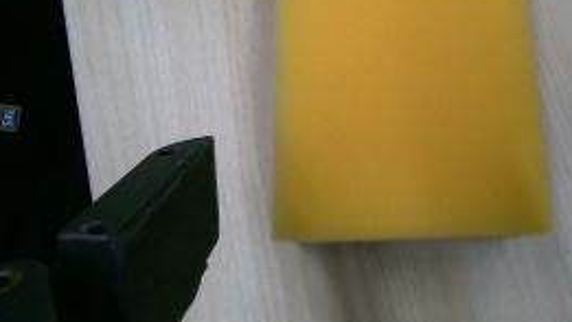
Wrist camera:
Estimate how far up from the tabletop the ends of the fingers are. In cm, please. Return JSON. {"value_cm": 4.2}
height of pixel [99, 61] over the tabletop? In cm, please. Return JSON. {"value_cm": 0.0}
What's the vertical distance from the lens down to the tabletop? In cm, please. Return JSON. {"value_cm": 15.4}
